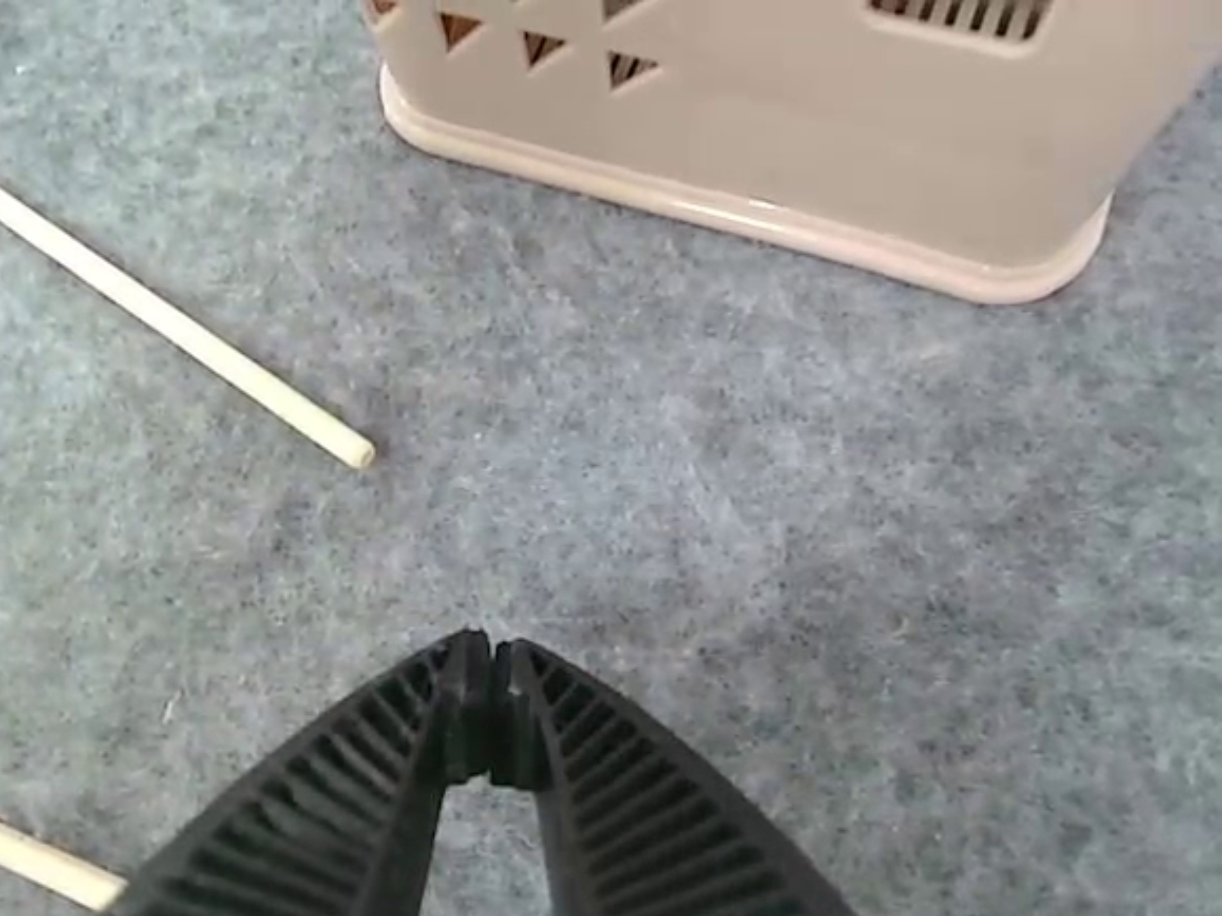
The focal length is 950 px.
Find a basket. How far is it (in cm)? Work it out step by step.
Location: (758, 117)
Endpoints: (429, 151), (1138, 151)
Span in pixels = 1138 - 429 = 709 px
Physical span ≈ 12.8 cm
Distance from the camera = focal length · physical span / span in pixels = 950 · 12.8 / 709 = 17.2 cm
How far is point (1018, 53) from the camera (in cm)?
13.1
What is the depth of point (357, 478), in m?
0.176
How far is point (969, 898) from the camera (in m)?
0.143
